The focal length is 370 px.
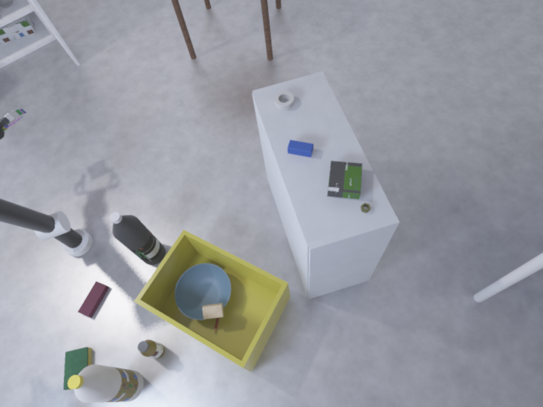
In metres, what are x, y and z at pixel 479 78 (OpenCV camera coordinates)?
(0.901, -0.542, 1.600)

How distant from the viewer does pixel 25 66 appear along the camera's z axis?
1.89 m

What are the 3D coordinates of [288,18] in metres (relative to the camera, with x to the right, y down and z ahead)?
(0.089, -0.946, 1.890)

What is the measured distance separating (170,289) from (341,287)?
57.1 centimetres

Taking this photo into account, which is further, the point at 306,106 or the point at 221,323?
the point at 221,323

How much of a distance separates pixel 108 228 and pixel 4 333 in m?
0.47

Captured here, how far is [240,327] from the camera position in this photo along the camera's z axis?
119.6 centimetres

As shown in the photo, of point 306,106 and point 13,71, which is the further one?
point 13,71

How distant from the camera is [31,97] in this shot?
178.0 cm

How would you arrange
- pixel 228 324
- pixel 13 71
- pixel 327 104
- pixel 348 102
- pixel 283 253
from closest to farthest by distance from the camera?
pixel 327 104 → pixel 228 324 → pixel 283 253 → pixel 348 102 → pixel 13 71

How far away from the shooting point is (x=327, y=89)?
102.7 centimetres

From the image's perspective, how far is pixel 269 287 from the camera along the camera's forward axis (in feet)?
3.97

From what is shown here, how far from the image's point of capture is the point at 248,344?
1.17 metres

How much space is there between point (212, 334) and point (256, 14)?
1.59 metres

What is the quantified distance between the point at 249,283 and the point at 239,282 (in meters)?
0.03

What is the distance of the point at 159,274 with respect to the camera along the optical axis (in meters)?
1.14

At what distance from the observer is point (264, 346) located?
116.1cm
